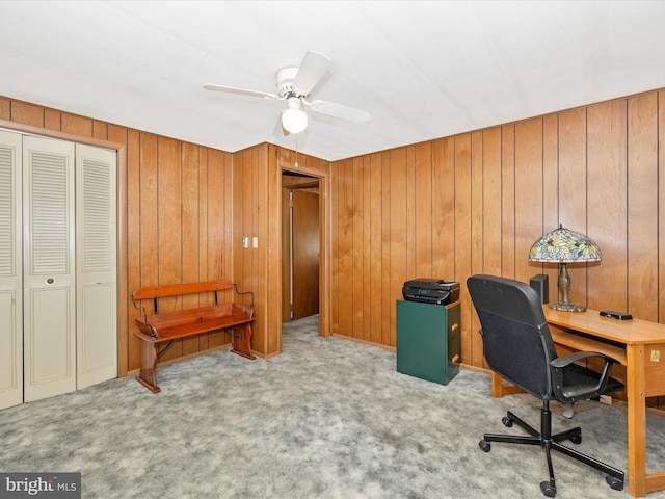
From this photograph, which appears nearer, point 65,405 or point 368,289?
point 65,405

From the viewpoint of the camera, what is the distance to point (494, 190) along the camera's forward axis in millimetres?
3178

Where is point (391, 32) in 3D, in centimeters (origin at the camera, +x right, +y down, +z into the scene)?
(32, -117, 174)

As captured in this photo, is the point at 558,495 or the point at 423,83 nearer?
the point at 558,495

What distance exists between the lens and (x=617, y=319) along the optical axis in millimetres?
2207

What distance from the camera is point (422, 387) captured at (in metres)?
2.89

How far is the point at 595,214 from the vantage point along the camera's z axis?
264 centimetres

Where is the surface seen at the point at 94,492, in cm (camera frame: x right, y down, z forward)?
(-124, 126, 168)

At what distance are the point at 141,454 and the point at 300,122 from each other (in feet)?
7.38

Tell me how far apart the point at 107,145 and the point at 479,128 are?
11.7 ft

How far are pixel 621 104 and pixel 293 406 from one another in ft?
11.5

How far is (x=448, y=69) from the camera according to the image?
2102 mm

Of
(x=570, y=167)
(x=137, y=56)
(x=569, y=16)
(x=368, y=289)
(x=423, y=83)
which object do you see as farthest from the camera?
(x=368, y=289)

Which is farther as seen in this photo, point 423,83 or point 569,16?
point 423,83

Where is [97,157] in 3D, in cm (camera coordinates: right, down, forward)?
(-215, -84, 294)

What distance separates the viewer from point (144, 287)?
327 centimetres

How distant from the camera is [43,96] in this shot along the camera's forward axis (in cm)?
247

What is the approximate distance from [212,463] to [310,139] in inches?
117

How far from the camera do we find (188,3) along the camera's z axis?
4.99ft

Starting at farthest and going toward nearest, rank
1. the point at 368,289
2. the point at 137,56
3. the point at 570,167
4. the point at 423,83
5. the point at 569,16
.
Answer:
the point at 368,289
the point at 570,167
the point at 423,83
the point at 137,56
the point at 569,16

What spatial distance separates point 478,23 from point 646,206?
2.00 meters

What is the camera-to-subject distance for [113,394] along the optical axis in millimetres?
2768

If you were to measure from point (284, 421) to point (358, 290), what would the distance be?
2175 mm
